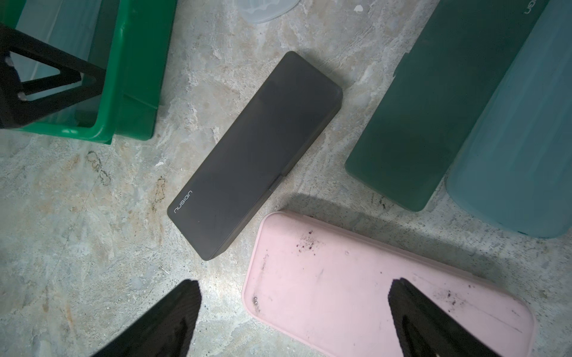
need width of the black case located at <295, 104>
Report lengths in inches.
2.8 in
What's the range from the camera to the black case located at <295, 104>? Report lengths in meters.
0.186 m
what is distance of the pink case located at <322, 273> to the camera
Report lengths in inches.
6.3 in
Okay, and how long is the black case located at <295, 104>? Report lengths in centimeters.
19.3 cm
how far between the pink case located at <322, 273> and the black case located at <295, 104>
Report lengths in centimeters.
13.8 cm
